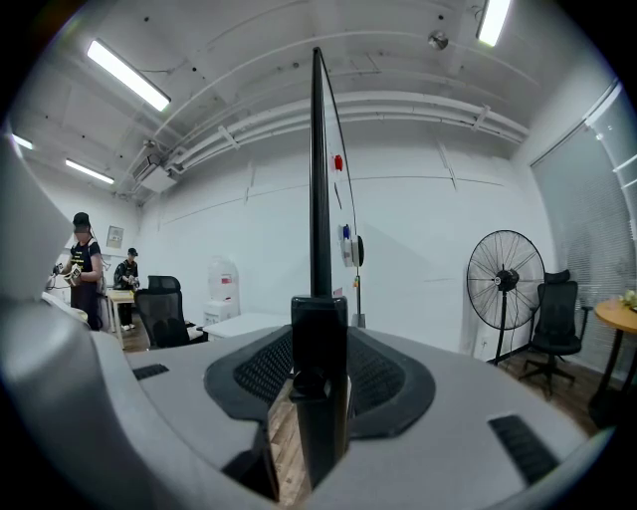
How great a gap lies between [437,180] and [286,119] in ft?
5.94

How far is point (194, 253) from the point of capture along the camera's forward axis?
6.210 feet

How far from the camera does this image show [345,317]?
0.10m

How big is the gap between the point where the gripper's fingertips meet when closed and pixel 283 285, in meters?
1.50

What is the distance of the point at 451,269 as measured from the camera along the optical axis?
1.21m

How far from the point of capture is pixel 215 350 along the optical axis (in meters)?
0.06

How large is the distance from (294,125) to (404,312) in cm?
227.7

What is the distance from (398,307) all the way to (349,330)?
4.785 feet

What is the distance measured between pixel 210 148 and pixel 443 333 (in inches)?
140.88

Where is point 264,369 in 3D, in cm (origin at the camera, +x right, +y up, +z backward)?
(-3.3, -6.8, -7.3)

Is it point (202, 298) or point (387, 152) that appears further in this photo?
point (202, 298)

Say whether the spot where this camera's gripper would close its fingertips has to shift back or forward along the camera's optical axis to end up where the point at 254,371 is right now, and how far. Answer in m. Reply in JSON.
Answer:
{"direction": "back", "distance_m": 0.042}

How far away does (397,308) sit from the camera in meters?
1.28

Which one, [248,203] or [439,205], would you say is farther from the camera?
[248,203]

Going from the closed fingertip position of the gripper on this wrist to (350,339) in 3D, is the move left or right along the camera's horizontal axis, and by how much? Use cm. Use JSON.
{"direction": "right", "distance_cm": 3.0}

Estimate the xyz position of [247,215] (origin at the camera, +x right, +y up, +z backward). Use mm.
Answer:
(-906, 477, -1755)

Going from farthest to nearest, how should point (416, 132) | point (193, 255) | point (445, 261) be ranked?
point (193, 255) > point (416, 132) > point (445, 261)

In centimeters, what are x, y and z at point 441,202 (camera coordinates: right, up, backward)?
(130.6, 54.4, -130.2)

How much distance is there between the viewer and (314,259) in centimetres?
11.3

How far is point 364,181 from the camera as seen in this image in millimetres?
1504

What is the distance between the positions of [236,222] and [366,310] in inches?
72.45

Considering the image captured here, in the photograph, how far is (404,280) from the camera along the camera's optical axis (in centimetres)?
130.1

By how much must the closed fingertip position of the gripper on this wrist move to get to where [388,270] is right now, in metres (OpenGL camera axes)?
(0.664, -0.108, -1.238)

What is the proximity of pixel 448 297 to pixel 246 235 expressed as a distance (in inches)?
91.36

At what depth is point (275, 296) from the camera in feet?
5.04

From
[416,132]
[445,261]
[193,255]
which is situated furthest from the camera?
[193,255]

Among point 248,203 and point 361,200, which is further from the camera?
point 248,203
